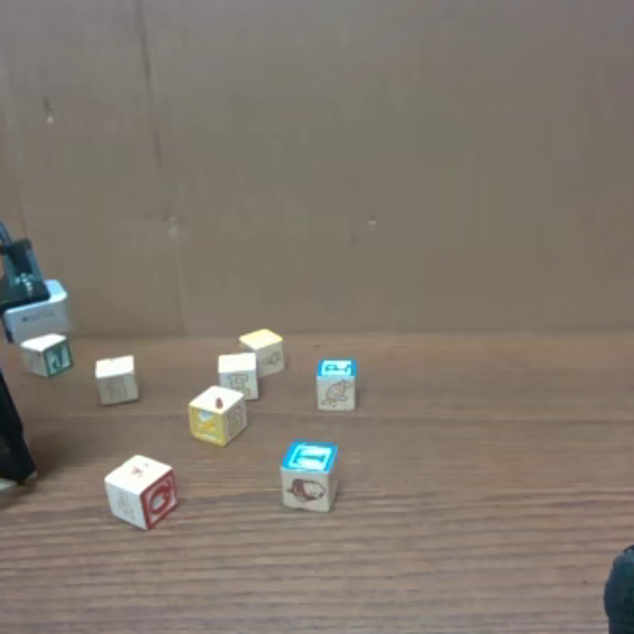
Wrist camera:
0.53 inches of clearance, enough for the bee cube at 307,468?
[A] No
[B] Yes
[A] No
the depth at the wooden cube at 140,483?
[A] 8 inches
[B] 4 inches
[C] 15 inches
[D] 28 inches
[C] 15 inches
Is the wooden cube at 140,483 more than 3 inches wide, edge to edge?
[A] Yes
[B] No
[B] No
